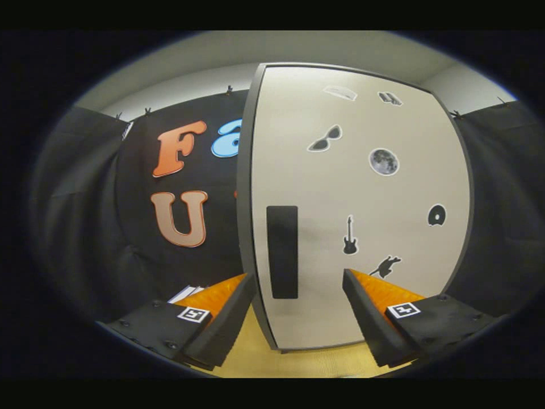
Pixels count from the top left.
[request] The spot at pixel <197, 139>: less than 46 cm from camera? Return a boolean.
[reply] False
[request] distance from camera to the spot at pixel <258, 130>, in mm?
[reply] Approx. 235 mm.
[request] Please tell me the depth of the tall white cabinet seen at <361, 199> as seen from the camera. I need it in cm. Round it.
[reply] Approx. 23 cm.
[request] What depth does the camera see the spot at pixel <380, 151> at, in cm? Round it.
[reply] Approx. 22 cm.
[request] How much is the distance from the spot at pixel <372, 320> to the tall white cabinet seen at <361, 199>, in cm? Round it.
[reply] Approx. 19 cm.
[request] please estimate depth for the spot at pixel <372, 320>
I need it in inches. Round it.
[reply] Approx. 3 in.
